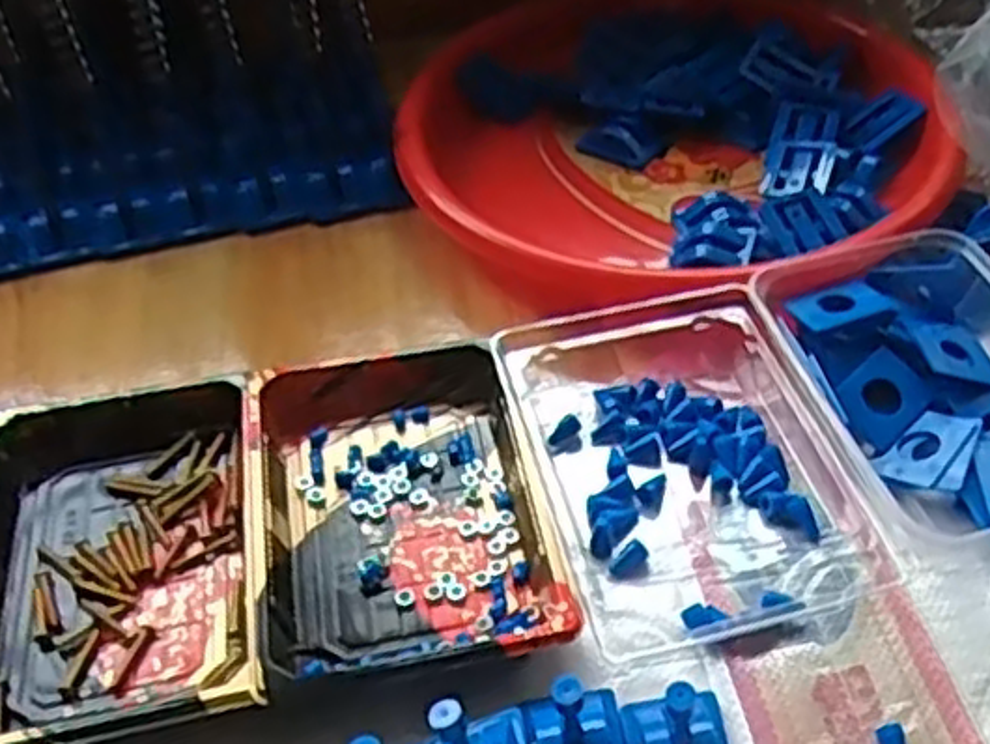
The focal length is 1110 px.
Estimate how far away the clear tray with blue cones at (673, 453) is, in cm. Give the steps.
Edges: (700, 293), (822, 636)
Physical size ≈ 14.8 cm
Size in pixels = √((822 − 700)² + (636 − 293)²) = 364 px
Depth = focal length × physical size / size in pixels = 1110 × 14.8 / 364 = 45.1 cm
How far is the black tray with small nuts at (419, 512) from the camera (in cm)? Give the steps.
Edges: (419, 353), (419, 664)
Physical size ≈ 12.1 cm
Size in pixels = 664 − 353 = 311 px
Depth = focal length × physical size / size in pixels = 1110 × 12.1 / 311 = 43.2 cm
